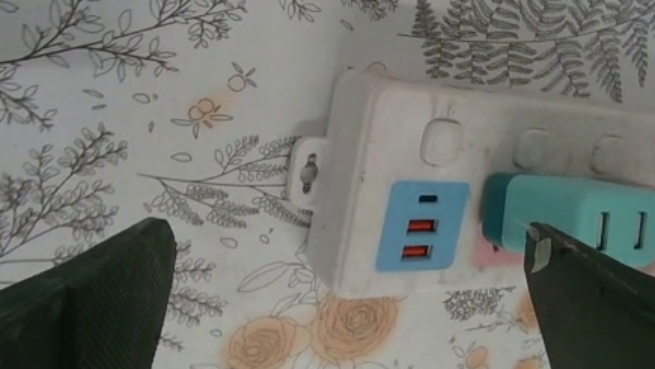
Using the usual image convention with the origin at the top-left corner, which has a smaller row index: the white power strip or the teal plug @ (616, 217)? The white power strip.
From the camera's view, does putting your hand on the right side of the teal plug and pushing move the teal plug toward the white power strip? Yes.
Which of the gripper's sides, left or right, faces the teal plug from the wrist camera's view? Right.
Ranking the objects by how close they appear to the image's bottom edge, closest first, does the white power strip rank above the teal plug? No.
